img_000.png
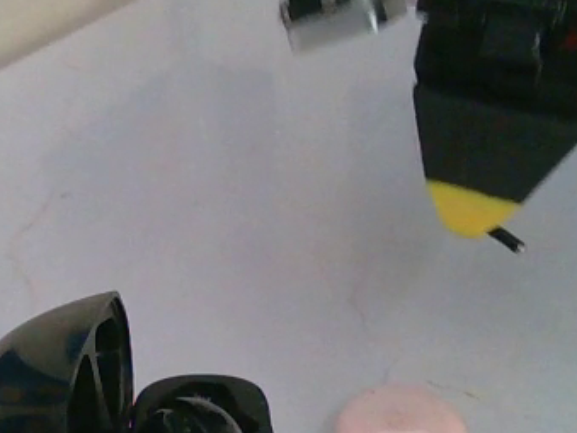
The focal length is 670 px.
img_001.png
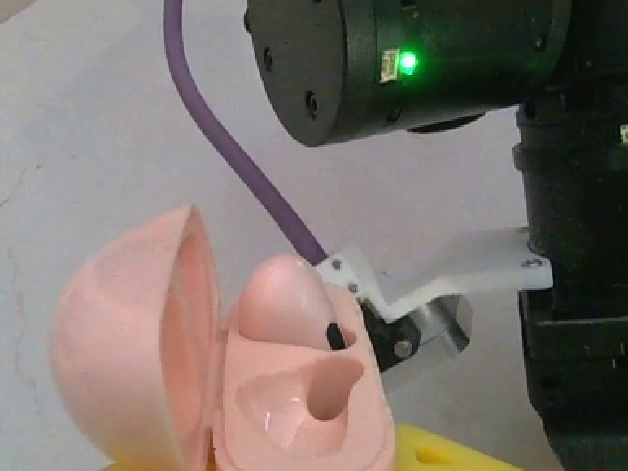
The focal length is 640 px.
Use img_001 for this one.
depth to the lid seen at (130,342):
2.5 in
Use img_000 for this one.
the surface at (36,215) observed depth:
16.4 in
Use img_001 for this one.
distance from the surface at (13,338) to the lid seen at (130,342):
12.2 in
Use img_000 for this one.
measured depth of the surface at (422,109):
10.1 in
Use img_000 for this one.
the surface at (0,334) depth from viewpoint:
12.9 in
